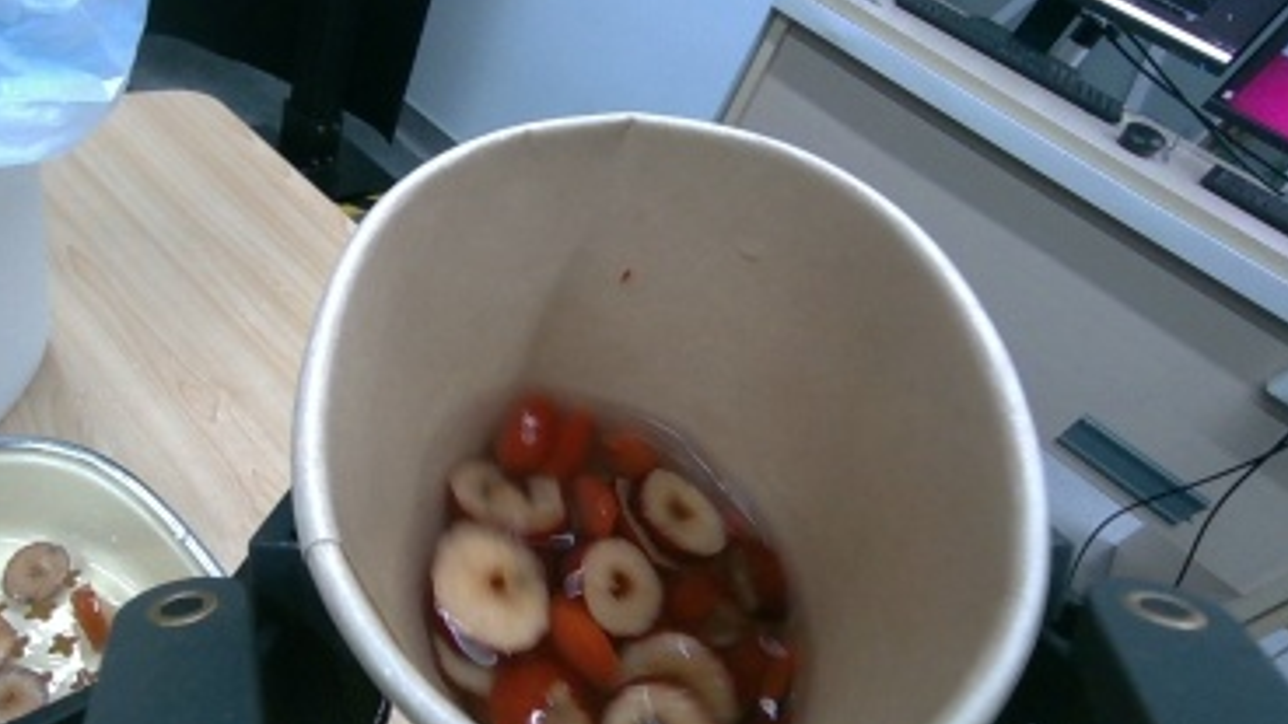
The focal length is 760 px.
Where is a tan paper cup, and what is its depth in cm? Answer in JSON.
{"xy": [635, 264], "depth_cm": 12.2}
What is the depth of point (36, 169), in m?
0.314
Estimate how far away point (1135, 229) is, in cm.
105.9
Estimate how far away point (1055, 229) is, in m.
1.141
